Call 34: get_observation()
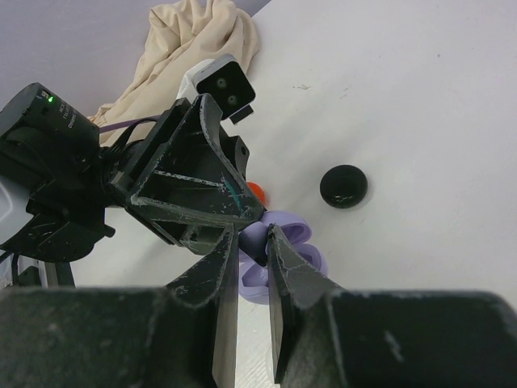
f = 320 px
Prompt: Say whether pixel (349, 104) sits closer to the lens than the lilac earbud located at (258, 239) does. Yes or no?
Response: no

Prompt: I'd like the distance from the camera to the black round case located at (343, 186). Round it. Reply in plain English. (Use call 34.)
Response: From the lens, the black round case located at (343, 186) is about 32 centimetres away.

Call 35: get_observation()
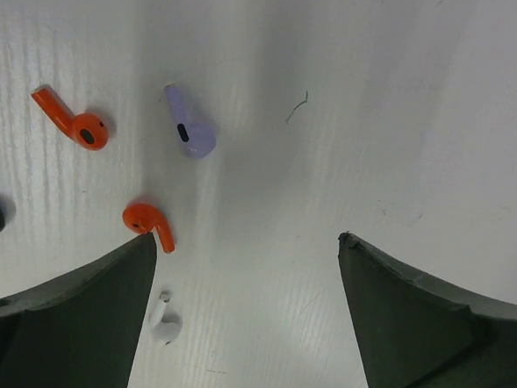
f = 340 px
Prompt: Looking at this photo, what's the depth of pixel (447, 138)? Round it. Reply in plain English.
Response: Pixel (447, 138) has a depth from the camera of 19 centimetres.

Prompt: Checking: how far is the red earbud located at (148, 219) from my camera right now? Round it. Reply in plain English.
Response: Looking through the camera, the red earbud located at (148, 219) is about 16 centimetres away.

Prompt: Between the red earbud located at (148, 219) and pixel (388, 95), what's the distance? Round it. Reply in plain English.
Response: Measured in 3D, the distance from the red earbud located at (148, 219) to pixel (388, 95) is 13 centimetres.

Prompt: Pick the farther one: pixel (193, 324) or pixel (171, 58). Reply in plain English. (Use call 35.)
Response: Of the two, pixel (193, 324) and pixel (171, 58), the farther is pixel (193, 324).

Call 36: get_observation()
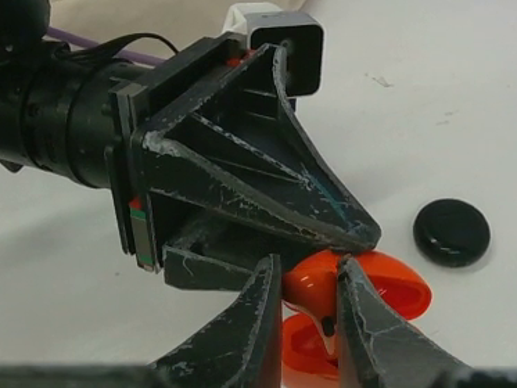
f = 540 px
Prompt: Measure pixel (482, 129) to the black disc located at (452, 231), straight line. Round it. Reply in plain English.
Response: Pixel (482, 129) and the black disc located at (452, 231) are 12 centimetres apart.

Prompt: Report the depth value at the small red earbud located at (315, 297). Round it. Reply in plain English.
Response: The distance between the lens and the small red earbud located at (315, 297) is 15 centimetres.

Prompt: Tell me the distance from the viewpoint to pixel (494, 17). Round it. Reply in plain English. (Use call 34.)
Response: The depth of pixel (494, 17) is 37 centimetres.

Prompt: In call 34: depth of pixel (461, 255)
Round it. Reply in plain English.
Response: Pixel (461, 255) is at a depth of 26 centimetres.

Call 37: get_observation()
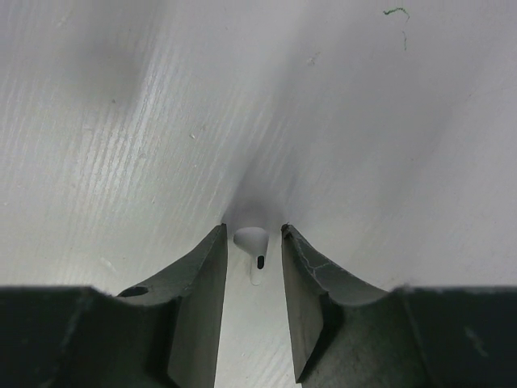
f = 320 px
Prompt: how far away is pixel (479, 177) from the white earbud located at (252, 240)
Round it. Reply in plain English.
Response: The direct distance between the white earbud located at (252, 240) and pixel (479, 177) works out to 11 centimetres.

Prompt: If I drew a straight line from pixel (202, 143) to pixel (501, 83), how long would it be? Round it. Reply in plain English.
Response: The actual distance between pixel (202, 143) and pixel (501, 83) is close to 13 centimetres.

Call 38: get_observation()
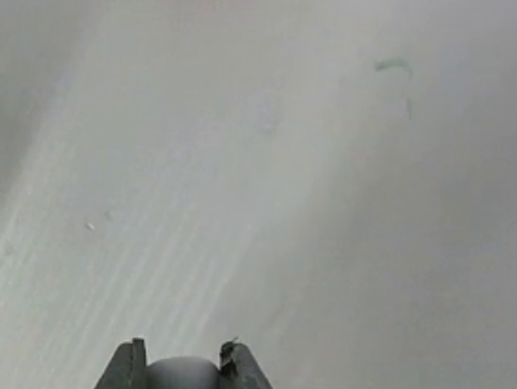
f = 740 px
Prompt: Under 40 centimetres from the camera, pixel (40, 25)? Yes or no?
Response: yes

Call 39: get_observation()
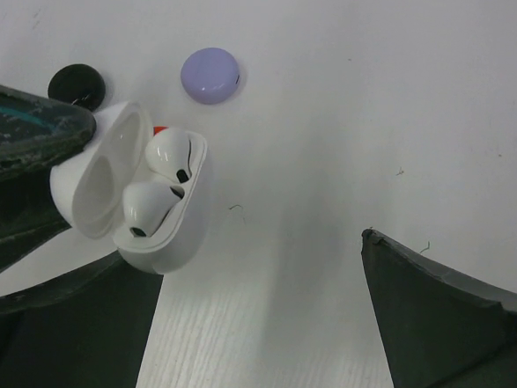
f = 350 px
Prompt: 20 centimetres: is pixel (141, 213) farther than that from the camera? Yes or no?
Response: no

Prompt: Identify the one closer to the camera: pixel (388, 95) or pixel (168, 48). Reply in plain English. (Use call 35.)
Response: Of pixel (388, 95) and pixel (168, 48), the one in front from the camera's view is pixel (168, 48).

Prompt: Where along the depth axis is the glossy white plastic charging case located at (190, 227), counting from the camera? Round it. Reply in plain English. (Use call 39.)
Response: The picture puts the glossy white plastic charging case located at (190, 227) at a depth of 10 centimetres.

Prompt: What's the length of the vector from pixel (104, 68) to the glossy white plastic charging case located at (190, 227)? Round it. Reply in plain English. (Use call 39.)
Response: The distance from pixel (104, 68) to the glossy white plastic charging case located at (190, 227) is 28 centimetres.

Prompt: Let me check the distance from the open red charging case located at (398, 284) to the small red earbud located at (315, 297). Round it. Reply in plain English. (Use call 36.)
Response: The segment joining the open red charging case located at (398, 284) and the small red earbud located at (315, 297) has a length of 3 centimetres.

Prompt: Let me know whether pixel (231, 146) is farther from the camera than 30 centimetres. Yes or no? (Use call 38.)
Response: no

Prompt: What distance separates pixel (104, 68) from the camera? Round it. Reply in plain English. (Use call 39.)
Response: The depth at pixel (104, 68) is 32 centimetres.

